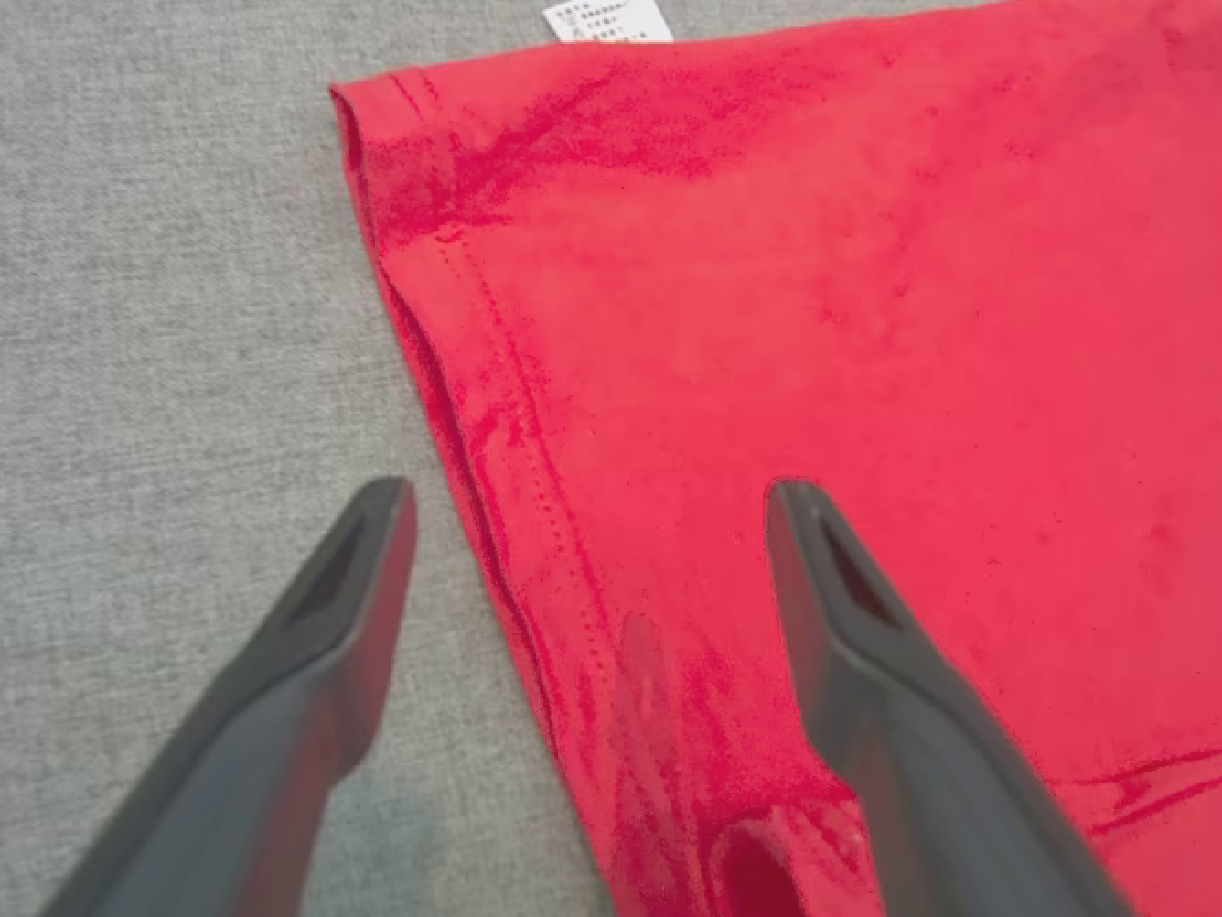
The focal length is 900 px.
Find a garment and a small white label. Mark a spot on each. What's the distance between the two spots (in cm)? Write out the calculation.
Garment: at (1195, 279), depth ≈ 21.5 cm
Small white label: at (610, 8), depth ≈ 20.8 cm
Difference across the image ≈ 15.6 cm
Depth difference = 21.5 − 20.8 = 0.7 cm
Straight-line distance = √(difference across the image² + depth difference²) = √(15.6² + 0.7²) = 15.6 cm
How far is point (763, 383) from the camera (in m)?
0.181
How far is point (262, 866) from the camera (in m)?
0.068
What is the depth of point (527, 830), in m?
0.149
